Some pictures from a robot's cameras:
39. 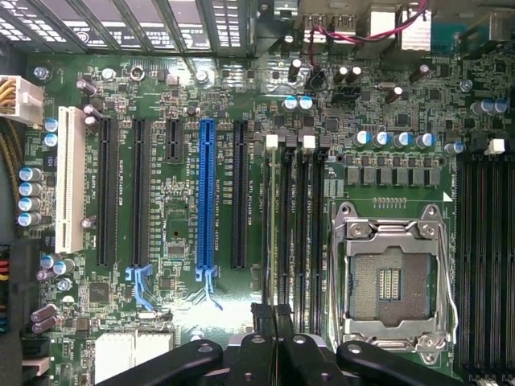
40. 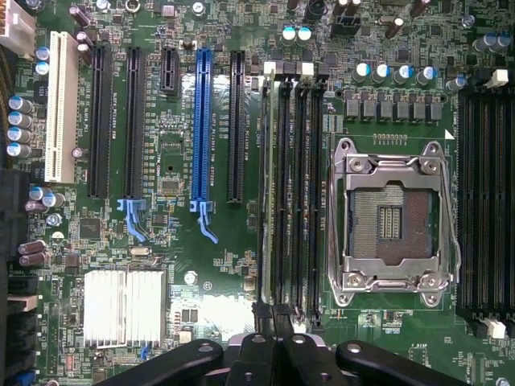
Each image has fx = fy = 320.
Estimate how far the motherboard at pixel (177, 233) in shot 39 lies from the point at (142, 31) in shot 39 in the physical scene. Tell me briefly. Roughly 119 millimetres in a straight line.
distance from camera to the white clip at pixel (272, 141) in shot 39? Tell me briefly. Estimated at 185 millimetres.
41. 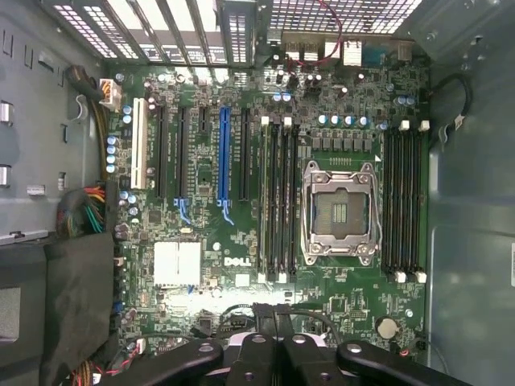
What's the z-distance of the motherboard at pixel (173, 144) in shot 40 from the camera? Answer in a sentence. Its depth is about 195 millimetres.
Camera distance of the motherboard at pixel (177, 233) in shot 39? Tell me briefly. Maybe 201 millimetres.
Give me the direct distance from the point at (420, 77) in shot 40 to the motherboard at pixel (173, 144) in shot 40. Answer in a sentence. My estimate is 159 millimetres.
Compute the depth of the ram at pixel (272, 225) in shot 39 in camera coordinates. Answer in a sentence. I'd say 201 millimetres.
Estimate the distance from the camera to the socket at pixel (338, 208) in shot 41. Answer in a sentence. The socket at pixel (338, 208) in shot 41 sits about 318 millimetres away.
